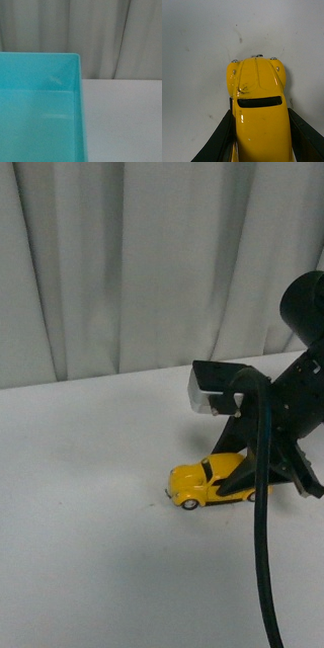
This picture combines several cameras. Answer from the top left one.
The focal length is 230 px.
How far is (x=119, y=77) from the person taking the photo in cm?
61.5

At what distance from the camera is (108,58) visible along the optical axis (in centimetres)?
57.8

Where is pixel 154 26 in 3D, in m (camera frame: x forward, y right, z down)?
(0.517, 0.166, -0.123)

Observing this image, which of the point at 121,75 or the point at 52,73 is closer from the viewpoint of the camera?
the point at 52,73

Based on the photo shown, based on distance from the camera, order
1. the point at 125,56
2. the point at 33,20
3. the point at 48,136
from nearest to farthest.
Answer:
the point at 48,136, the point at 33,20, the point at 125,56

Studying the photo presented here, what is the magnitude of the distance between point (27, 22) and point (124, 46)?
23.7 centimetres

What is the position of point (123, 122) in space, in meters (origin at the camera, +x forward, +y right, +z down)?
(0.481, 0.088, 0.087)

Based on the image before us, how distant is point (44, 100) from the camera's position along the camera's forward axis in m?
0.514

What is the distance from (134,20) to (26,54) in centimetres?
25.3

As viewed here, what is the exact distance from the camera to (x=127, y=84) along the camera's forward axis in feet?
1.980

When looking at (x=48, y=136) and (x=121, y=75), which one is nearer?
(x=48, y=136)

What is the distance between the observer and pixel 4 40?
529 millimetres

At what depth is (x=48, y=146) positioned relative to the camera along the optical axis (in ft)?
1.335

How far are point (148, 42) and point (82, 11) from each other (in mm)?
174

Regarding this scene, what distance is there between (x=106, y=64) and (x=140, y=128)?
0.189 meters

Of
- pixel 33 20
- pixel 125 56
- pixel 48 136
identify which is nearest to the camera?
pixel 48 136

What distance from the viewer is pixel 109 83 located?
0.601m

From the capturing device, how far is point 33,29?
0.510 metres

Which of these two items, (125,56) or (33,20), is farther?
(125,56)

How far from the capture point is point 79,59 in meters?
0.478

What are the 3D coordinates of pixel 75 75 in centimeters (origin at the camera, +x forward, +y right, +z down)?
(50.5, -1.3, -1.3)

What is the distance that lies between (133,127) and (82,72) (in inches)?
8.03

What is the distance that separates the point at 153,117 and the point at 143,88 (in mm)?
107
